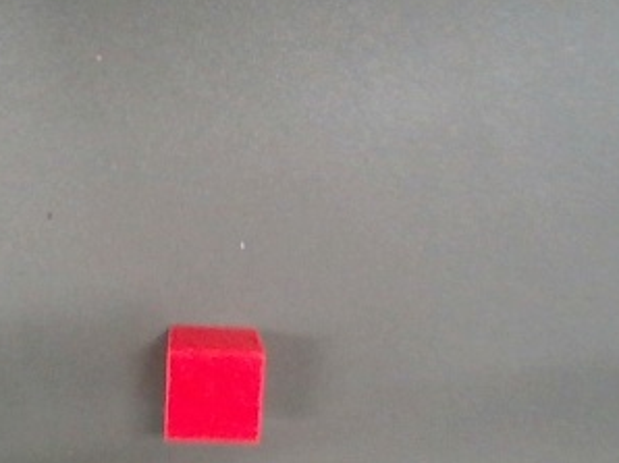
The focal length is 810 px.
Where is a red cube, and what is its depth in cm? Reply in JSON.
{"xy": [217, 364], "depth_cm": 29.2}
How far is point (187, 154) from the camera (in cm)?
30.8
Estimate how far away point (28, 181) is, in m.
0.308
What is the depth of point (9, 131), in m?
0.303
